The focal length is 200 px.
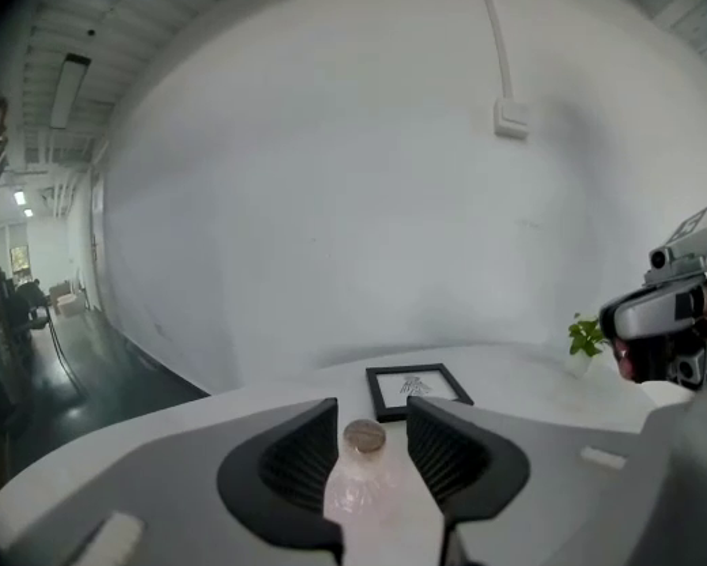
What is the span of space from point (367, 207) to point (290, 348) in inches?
21.79

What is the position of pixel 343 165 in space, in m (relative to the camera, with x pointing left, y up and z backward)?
(0.033, 0.332, -0.545)

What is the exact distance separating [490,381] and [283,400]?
369 mm

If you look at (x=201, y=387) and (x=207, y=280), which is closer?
(x=207, y=280)

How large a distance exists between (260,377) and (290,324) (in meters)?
0.34

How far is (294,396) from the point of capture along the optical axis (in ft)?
0.96

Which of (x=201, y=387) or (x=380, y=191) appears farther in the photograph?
(x=201, y=387)

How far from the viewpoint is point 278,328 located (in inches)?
28.50

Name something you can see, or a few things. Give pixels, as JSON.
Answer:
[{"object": "small bottle", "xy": [356, 487]}]

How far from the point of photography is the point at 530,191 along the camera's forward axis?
396mm

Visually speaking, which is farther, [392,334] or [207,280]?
[207,280]

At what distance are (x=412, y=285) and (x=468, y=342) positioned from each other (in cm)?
23.3

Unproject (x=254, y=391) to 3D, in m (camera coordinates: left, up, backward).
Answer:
(0.169, -0.177, -0.304)

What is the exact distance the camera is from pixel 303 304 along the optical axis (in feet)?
2.19

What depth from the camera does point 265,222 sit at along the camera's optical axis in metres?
0.66

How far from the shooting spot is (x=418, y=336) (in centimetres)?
56.1

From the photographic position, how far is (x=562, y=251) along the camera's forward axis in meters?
0.39

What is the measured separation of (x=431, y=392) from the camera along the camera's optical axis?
0.925ft
